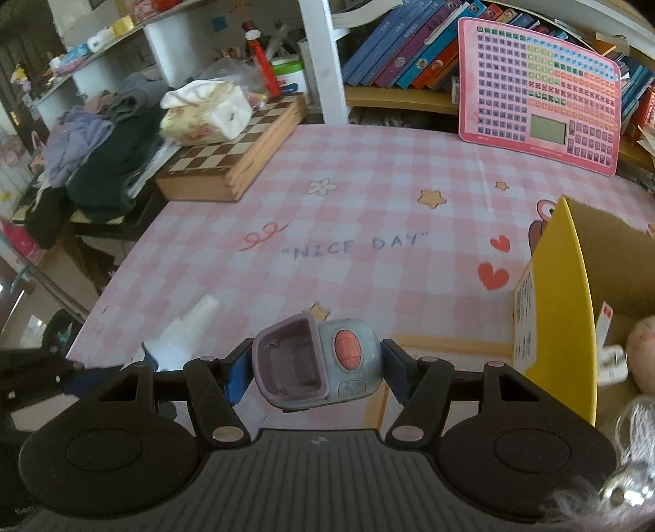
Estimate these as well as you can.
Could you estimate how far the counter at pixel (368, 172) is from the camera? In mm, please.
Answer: Maybe 397 mm.
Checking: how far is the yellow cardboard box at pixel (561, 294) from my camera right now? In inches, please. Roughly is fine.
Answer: Close to 6 in.
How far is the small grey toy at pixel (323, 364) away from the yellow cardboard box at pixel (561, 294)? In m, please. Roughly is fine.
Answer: It comes to 0.16 m.
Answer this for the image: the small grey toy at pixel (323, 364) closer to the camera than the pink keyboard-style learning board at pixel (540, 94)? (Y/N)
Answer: Y
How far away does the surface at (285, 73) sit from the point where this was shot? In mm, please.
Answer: 504 mm from the camera.
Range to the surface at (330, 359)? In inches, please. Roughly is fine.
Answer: Around 4 in.
